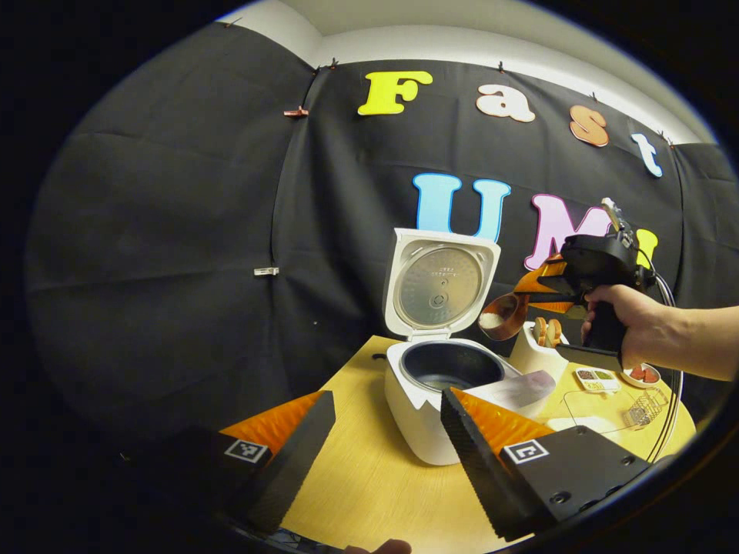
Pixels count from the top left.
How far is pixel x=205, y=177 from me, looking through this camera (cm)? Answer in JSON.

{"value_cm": 53.7}

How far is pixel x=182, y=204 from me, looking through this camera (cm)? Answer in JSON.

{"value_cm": 49.4}

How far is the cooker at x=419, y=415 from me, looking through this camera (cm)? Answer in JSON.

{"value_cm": 29.0}

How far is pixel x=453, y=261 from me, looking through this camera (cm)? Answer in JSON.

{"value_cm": 47.4}

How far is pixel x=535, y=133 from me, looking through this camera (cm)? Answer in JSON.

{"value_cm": 61.7}

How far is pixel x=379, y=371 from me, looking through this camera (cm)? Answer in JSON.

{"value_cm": 63.5}

